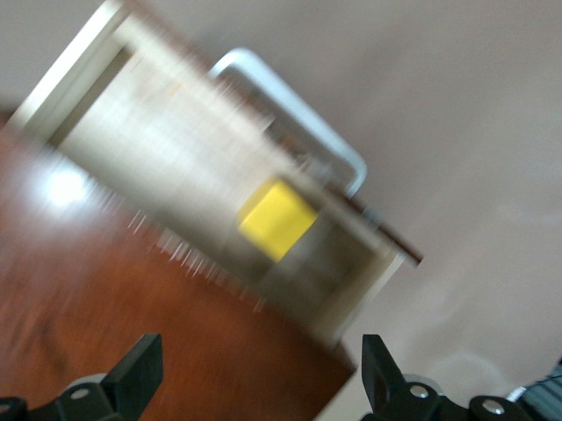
1. How wide is the block where the fingers would close on it (centimetres)?
6.0
2. Give me the range from the camera to the block. I need it in centimetres.
30.8
3. How far away from the viewer does the tray sit (centimetres)?
30.7
